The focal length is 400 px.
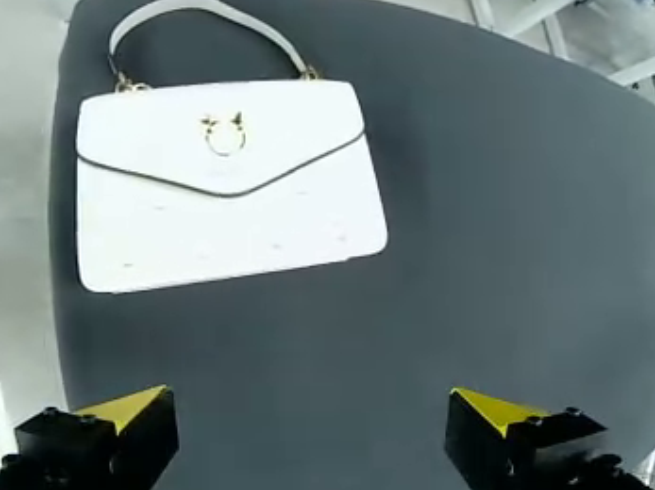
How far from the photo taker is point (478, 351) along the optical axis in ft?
1.200

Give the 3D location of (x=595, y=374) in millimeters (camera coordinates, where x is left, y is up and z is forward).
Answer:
(-368, -171, 435)

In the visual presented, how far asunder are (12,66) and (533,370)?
1.454 meters

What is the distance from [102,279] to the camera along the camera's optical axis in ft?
0.675

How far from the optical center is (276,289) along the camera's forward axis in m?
0.306

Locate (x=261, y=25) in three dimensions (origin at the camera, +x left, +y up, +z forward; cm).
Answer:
(5.3, 18.5, 29.6)

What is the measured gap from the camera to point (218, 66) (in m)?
0.301

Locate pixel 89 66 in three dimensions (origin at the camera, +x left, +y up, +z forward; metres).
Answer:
(0.195, 0.151, 0.266)

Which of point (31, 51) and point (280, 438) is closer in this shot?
point (280, 438)

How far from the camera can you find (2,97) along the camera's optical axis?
84.0 cm

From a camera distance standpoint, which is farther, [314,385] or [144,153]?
[314,385]

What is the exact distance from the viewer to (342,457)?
0.315 meters

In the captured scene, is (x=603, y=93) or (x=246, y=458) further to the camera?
(x=603, y=93)

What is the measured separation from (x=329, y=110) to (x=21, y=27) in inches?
51.07

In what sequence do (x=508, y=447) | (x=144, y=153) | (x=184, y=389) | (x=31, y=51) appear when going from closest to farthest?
(x=508, y=447), (x=144, y=153), (x=184, y=389), (x=31, y=51)

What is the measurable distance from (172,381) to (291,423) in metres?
0.102

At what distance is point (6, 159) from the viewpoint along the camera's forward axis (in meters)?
0.845

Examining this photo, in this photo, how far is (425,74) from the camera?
36.7 centimetres

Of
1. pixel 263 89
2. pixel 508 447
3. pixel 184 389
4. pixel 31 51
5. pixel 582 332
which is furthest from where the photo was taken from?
pixel 31 51

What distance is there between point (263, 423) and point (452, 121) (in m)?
0.328

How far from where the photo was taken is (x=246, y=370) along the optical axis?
29.4 cm

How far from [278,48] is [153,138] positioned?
157mm

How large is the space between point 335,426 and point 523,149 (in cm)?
35.0
